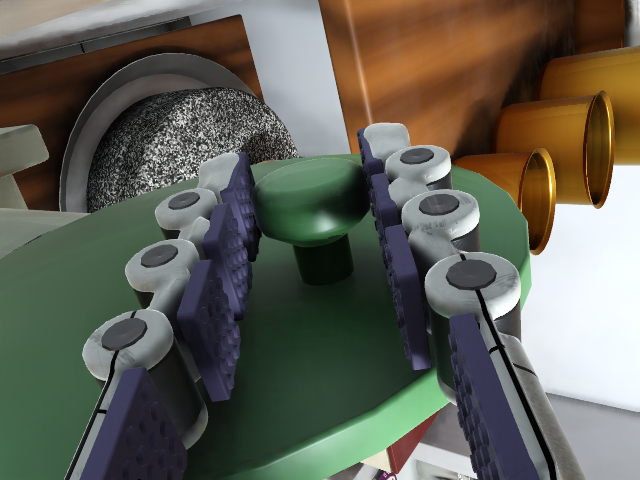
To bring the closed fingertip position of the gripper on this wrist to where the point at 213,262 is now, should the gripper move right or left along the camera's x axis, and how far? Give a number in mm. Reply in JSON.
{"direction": "left", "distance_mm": 20}

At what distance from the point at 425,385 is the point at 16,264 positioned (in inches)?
7.05

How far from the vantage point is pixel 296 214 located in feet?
0.471

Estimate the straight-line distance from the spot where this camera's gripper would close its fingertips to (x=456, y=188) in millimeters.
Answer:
76

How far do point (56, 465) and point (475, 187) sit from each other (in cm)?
15.2

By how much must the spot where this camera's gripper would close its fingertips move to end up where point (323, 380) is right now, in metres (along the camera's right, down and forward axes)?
(0.004, 0.038, -0.027)

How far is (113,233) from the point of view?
0.237 metres

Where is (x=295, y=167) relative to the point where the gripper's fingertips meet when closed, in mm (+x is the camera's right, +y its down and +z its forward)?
(-4, -12, 14)

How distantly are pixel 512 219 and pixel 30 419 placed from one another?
0.454ft

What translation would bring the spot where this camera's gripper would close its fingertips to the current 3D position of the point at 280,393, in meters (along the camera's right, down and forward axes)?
(-0.005, 0.040, -0.028)

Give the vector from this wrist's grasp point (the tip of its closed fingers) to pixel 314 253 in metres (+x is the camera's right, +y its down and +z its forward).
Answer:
(0.001, 0.012, 0.007)

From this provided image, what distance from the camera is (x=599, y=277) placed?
1.397 meters

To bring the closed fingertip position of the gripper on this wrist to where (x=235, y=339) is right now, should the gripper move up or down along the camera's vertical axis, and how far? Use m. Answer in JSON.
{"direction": "down", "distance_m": 0.029}

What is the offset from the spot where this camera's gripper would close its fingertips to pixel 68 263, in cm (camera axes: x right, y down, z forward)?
(-9.1, 1.7, 6.7)

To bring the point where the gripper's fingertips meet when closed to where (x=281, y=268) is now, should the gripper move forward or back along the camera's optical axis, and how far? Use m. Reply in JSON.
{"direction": "forward", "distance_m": 0.026}

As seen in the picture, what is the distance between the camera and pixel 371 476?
1.578 metres

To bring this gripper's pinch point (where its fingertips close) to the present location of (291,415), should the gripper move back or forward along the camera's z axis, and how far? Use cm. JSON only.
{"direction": "back", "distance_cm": 3.5}

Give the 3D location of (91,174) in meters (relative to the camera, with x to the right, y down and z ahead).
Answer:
(-0.315, -0.090, 0.800)

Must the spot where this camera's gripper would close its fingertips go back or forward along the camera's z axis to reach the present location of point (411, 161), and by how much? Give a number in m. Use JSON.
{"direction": "back", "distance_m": 0.018}

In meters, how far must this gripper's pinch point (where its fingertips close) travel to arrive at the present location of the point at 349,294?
0.025
